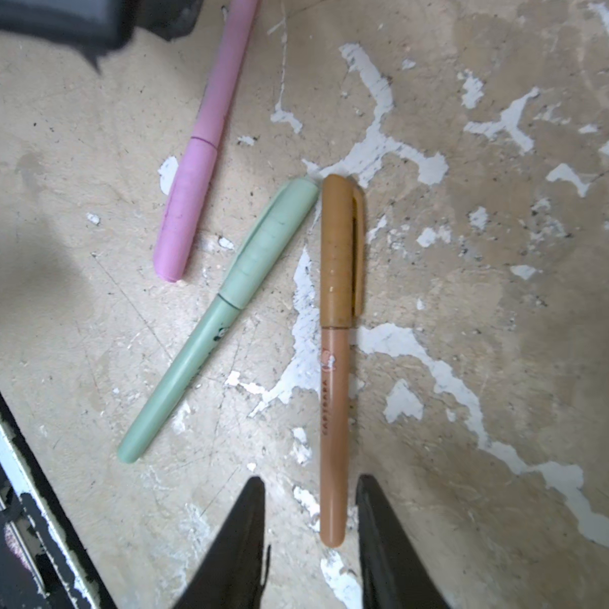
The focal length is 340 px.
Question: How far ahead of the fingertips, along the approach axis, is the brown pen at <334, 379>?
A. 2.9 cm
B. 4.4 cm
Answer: B.

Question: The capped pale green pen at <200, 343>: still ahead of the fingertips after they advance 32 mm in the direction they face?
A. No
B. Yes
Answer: B.

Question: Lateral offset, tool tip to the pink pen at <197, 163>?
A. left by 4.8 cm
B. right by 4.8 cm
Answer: A.

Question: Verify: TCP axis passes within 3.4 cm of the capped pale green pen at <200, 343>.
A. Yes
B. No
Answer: B.

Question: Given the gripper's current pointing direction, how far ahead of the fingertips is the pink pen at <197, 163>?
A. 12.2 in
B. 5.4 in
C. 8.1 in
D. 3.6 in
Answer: D.

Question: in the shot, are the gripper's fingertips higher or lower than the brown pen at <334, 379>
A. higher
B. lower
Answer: B.

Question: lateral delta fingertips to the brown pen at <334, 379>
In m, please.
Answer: Right by 0.010 m

